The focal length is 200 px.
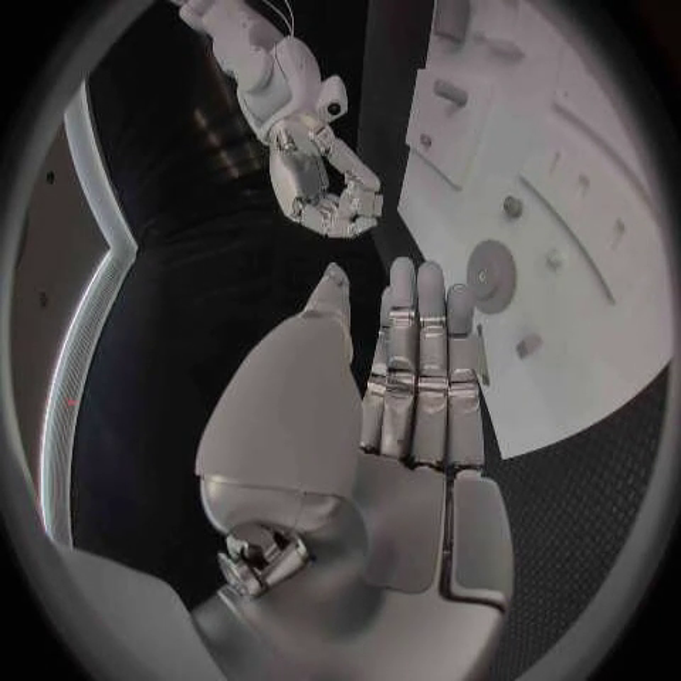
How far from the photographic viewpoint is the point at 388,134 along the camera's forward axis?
13.18 inches

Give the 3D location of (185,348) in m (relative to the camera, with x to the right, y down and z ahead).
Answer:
(-0.730, 0.026, 0.719)

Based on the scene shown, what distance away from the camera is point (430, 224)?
0.866ft

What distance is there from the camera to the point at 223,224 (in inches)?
51.63

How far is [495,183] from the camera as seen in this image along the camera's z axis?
5.23 inches

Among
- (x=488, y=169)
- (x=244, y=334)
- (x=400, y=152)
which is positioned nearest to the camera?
(x=488, y=169)

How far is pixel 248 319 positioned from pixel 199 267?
0.651 m

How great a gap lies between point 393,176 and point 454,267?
0.249 metres

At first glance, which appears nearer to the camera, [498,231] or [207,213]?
[498,231]

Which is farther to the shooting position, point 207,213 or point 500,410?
point 207,213

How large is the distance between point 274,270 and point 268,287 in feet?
0.417

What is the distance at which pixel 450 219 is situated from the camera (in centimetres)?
21.6

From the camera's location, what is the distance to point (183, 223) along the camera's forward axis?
4.335 feet

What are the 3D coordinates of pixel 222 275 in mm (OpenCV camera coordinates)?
(-725, -312, 1001)

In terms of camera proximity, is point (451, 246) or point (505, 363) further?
point (451, 246)

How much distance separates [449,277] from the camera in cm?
24.0

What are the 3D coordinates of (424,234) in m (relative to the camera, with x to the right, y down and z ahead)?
(0.133, -0.140, 0.285)

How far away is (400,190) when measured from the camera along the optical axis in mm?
342

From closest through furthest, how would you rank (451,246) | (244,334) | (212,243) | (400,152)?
(451,246), (400,152), (244,334), (212,243)

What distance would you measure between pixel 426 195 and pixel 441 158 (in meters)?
0.071

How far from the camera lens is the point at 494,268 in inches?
6.11

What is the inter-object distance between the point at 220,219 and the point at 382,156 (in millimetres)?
1596

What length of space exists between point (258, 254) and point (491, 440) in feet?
4.150
